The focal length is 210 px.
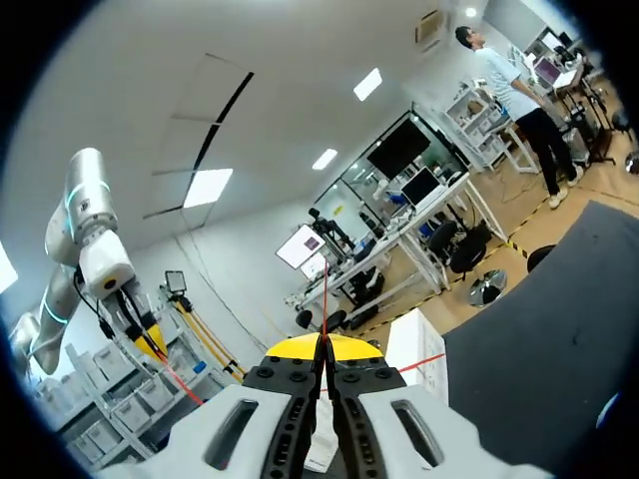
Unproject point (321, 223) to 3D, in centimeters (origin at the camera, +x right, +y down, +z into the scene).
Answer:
(-4.6, -34.4, 343.8)

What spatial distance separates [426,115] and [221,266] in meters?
5.844

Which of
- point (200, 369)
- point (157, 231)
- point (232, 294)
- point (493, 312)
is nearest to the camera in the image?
point (493, 312)

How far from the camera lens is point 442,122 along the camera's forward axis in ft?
11.197

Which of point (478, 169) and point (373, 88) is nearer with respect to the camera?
point (373, 88)

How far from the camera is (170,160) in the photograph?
146.9cm

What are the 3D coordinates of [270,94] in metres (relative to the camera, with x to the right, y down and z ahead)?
(-0.577, -1.578, 1.757)

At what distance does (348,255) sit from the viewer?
219.9 cm

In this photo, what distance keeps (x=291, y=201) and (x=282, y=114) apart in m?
3.339

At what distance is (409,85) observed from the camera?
10.913 feet

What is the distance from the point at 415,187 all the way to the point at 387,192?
123.0cm

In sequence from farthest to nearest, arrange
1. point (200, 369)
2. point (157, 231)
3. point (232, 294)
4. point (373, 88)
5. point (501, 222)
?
point (373, 88), point (232, 294), point (157, 231), point (501, 222), point (200, 369)

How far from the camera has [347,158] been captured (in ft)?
18.407

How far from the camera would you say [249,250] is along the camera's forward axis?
134.85 inches

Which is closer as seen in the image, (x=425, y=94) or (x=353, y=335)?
(x=353, y=335)

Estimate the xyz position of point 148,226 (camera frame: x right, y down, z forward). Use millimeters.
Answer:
(-2105, -215, 1854)

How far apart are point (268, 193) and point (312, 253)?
2.006 m

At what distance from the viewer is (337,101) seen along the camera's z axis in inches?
108.28

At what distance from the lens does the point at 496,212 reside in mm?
1904

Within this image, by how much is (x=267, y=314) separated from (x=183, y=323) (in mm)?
1462

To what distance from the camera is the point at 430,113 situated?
3502 mm

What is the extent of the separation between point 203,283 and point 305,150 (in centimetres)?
279.9
